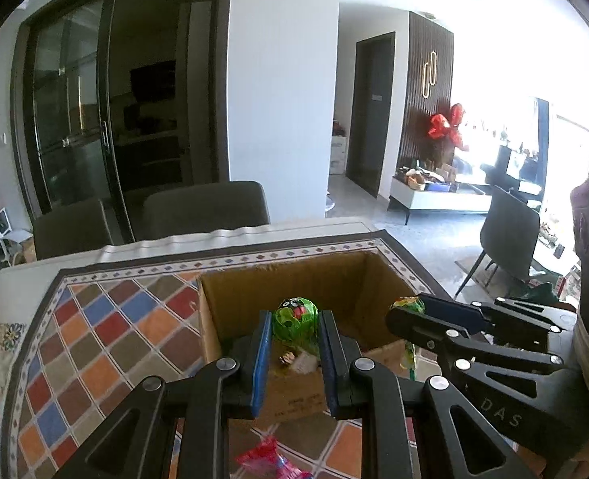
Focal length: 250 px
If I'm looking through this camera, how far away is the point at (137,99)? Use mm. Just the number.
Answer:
2421
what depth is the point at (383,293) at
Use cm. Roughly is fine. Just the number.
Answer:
31
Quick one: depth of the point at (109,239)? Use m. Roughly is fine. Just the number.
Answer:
0.65
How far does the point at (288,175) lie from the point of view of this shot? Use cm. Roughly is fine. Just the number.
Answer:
143
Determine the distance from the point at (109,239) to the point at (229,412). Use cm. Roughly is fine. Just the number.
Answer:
84
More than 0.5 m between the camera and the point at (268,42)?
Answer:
Yes.
